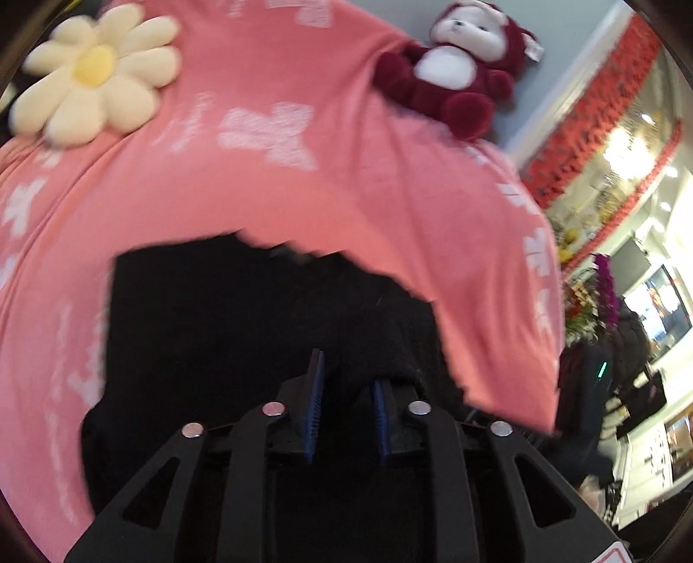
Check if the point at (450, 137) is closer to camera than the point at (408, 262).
No
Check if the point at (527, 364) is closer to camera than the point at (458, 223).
Yes
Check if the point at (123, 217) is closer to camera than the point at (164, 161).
Yes
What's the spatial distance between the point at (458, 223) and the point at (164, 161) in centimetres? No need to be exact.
57 centimetres
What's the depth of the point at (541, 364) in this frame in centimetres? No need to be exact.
42 centimetres
